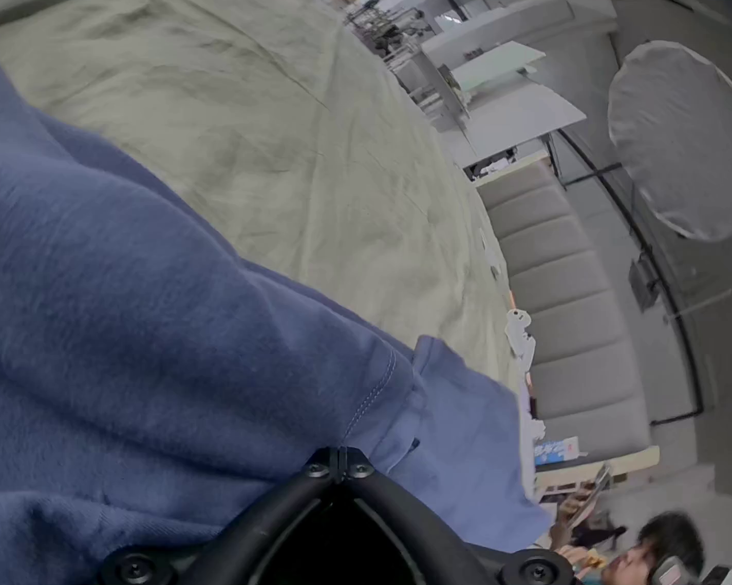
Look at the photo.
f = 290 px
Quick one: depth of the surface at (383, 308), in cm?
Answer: Approximately 19.1 centimeters
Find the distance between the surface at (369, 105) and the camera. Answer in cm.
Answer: Approximately 34.0 centimeters
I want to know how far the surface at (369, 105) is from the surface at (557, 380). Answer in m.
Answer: Approximately 0.817 meters
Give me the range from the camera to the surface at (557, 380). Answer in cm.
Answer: Approximately 70.7 centimeters
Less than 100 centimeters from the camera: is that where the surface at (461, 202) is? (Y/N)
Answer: Y
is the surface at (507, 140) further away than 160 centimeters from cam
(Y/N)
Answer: Y
